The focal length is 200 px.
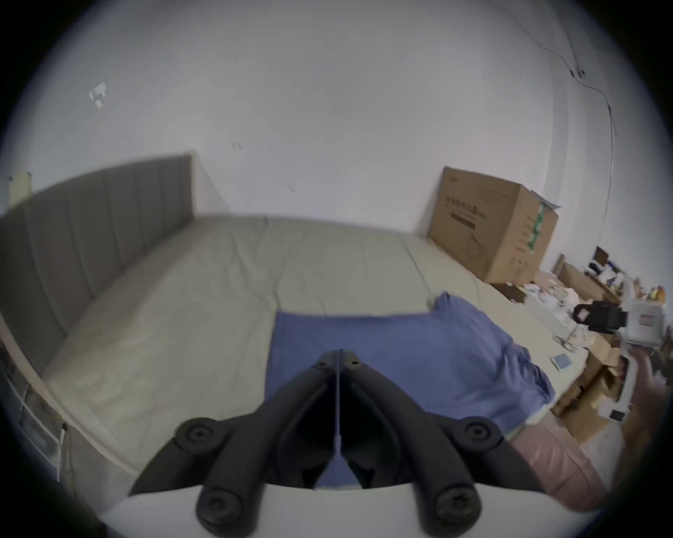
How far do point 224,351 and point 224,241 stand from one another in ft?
1.786

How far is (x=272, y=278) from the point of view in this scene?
0.560 meters

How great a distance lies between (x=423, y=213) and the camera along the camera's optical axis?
4.086 ft

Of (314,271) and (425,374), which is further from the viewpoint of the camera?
(314,271)

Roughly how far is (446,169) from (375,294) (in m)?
1.078

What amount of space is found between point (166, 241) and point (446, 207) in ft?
4.980

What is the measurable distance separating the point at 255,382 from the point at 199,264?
0.459 m

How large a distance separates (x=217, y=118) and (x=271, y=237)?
78.1 centimetres

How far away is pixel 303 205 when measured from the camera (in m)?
1.112

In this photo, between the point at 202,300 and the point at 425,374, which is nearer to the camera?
the point at 425,374

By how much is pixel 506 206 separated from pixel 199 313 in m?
1.185

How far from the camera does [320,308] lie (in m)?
0.483

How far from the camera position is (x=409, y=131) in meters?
0.963

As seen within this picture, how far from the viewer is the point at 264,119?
32.73 inches

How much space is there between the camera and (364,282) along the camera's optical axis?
62.3 cm

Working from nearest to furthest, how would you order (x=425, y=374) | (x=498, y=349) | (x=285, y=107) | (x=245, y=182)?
(x=425, y=374) → (x=498, y=349) → (x=285, y=107) → (x=245, y=182)

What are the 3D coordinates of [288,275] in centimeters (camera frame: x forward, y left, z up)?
(58.9, 14.2, -1.9)

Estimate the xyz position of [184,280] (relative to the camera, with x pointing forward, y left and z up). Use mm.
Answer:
(474, 437, -34)

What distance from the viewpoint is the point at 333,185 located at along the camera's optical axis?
3.542 feet

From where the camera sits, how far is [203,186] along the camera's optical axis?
943 mm

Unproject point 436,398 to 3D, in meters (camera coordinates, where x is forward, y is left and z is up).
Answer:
(0.296, -0.187, -0.241)

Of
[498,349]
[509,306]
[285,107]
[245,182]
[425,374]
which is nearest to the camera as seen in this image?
[425,374]

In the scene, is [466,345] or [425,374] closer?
[425,374]
